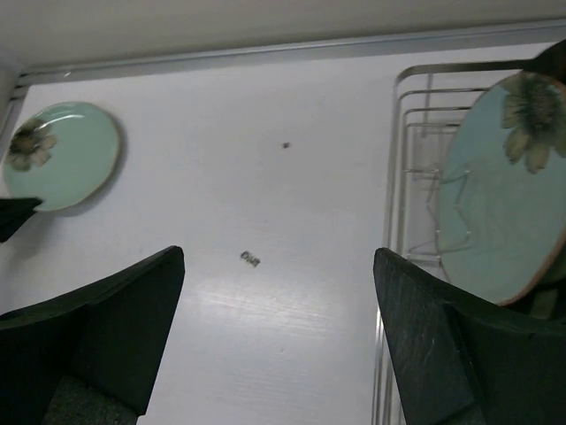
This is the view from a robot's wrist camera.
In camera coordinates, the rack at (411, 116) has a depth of 45.9cm.
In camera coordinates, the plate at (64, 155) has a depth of 59.9cm.
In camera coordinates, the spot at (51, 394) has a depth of 6.9cm.
